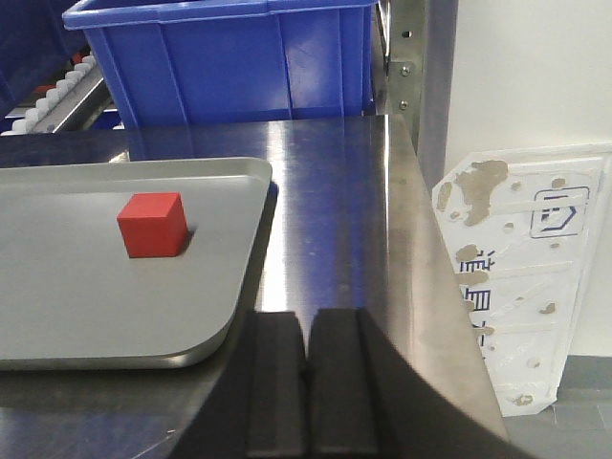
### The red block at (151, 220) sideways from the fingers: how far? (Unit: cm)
To line the gripper up with the red block at (151, 220), it needs to move 10.5 cm left.

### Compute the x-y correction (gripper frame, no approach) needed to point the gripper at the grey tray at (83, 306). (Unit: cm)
The alignment correction needed for the grey tray at (83, 306) in the gripper's frame is 14.6 cm left and 10.1 cm down.

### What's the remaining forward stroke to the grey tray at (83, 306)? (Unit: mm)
The axial distance from the jaws to the grey tray at (83, 306) is 172 mm.

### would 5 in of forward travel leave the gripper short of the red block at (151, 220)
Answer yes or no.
yes

